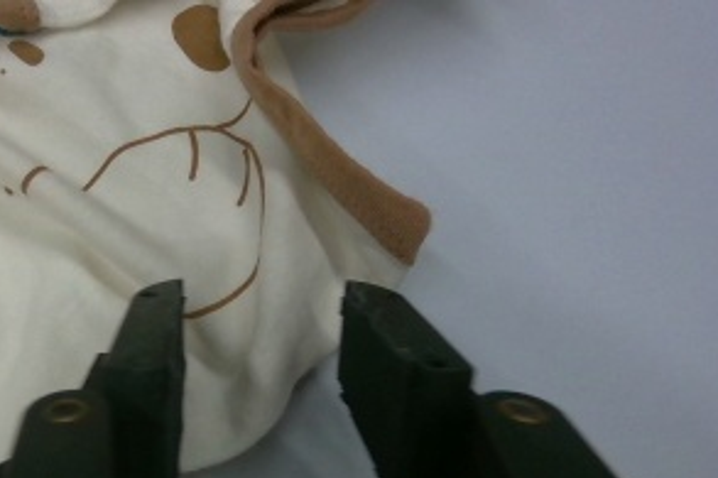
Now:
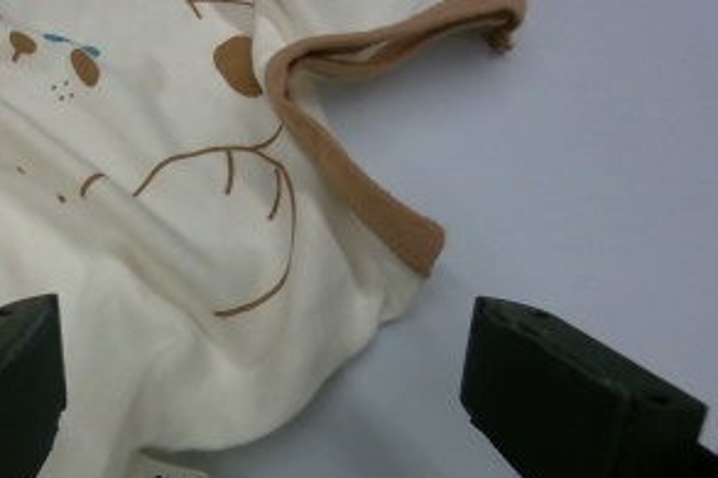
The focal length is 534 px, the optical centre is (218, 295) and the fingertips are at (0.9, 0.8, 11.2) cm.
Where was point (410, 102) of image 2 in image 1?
[388, 63]
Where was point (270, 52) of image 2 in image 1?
[237, 16]
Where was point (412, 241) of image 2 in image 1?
[396, 224]
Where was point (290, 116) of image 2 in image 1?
[258, 87]
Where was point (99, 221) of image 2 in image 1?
[49, 218]
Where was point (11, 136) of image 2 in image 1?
out of view
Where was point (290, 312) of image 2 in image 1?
[262, 310]
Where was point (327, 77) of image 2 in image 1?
[295, 32]
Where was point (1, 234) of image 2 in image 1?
out of view
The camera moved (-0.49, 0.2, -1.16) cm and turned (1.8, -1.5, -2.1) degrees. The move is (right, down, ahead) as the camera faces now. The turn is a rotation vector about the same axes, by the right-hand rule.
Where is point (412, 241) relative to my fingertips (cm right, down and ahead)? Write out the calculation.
In image 1: (396, 224)
Lens distortion: small
With the camera's turn undone = (396, 224) rotated by (-1.8, 1.5, 2.1) degrees = (413, 247)
Shift in y = 247 - 241 = 6 px, too small to triangulate
Estimated depth: about 11.4 cm
Right of the camera = (x - centre x) * depth / focal length = (412 - 218) * 11.4 / 534 = 4.1 cm
Down from the camera = (y - centre y) * depth / focal length = (241 - 295) * 11.4 / 534 = -1.2 cm
Offset = (right, down, depth) - fingertips = (4.1, -1.2, 11.4) - (0.9, 0.8, 11.2) = (3.2, -2.0, 0.2) cm
Between the fingers? no
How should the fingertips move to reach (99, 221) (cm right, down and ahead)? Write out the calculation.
In image 1: (49, 218)
Lens distortion: small
With the camera's turn undone = (49, 218) rotated by (-1.8, 1.5, 2.1) degrees = (68, 230)
Shift in x = 68 - 99 = -31 px
Pixels from centre = 68 - 218 = -150 px
Depth = (focal length * move right - pixels from centre * move ahead) / shift = (534 * (-0.49) - (-150) * (-1.16)) / (-31) = (-261.66 - 174) / (-31) = -435.66 / (-31) = 14.1 cm
Right of the camera = (x - centre x) * depth / focal length = (99 - 218) * 14.1 / 534 = -3.1 cm
Down from the camera = (y - centre y) * depth / focal length = (221 - 295) * 14.1 / 534 = -2.0 cm
Offset = (right, down, depth) - fingertips = (-3.1, -2.0, 14.1) - (0.9, 0.8, 11.2) = (-4.0, -2.8, 2.9) cm
Between the fingers? no
